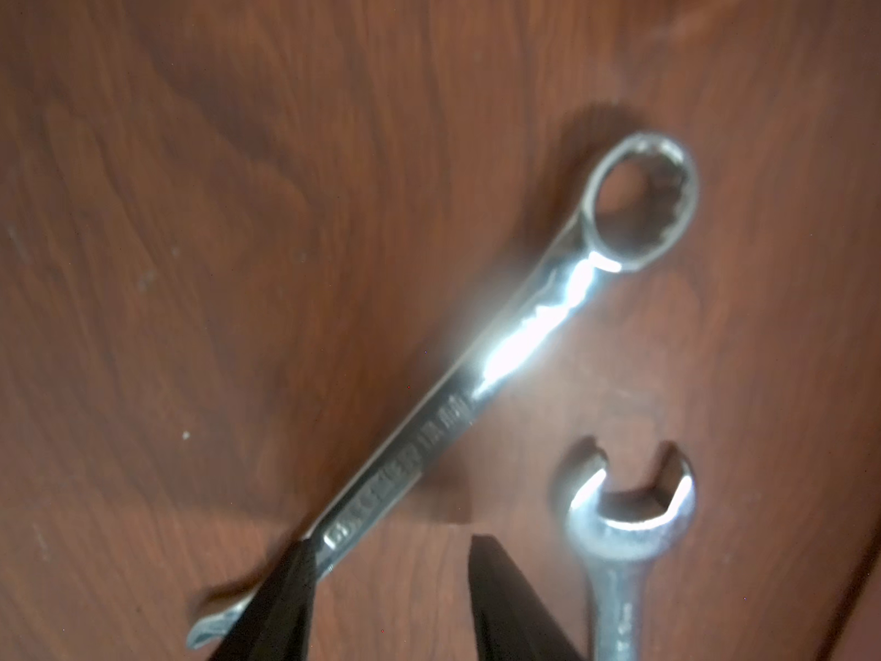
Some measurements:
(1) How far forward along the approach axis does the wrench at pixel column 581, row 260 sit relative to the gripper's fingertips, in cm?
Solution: 1.0
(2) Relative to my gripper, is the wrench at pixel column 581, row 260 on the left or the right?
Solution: right
